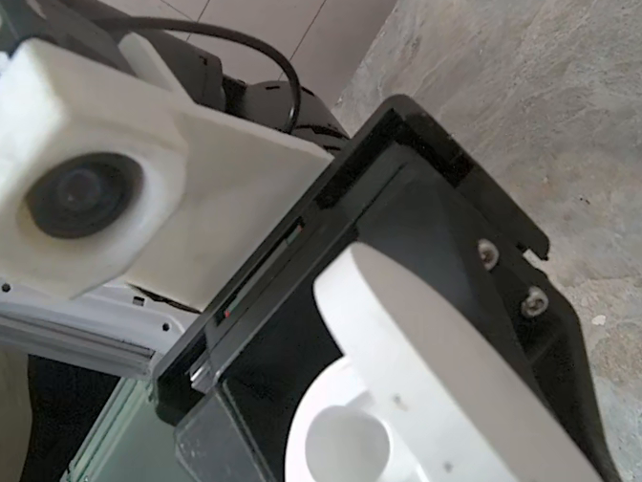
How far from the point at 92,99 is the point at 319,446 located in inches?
2.77

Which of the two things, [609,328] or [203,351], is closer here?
[203,351]

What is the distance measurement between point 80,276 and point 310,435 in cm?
5.0

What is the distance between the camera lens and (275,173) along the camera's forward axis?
15.3cm

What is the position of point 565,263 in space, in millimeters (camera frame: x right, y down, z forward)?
(177, 15, 466)

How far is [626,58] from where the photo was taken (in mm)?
478

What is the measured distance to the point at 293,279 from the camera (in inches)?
5.82

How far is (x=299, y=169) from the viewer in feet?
0.515

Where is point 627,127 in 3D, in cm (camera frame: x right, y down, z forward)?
(22.2, -7.7, 46.0)

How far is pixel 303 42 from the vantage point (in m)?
0.779

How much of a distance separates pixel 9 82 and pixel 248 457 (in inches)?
3.27

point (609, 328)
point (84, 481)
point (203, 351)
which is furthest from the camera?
point (84, 481)

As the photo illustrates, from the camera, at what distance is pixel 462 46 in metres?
0.619

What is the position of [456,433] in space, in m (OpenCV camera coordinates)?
(0.016, 0.021, 0.076)

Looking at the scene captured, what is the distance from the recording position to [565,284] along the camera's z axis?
18.15 inches

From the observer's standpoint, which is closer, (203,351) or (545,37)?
(203,351)

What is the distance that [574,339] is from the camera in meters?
0.152

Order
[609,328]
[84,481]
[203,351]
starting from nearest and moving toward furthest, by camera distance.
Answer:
1. [203,351]
2. [609,328]
3. [84,481]

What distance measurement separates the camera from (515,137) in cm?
53.5

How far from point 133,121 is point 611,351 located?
15.61 inches

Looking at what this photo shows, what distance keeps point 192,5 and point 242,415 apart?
0.645 m

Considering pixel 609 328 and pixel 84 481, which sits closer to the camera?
pixel 609 328

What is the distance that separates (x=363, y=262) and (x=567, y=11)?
0.517 m
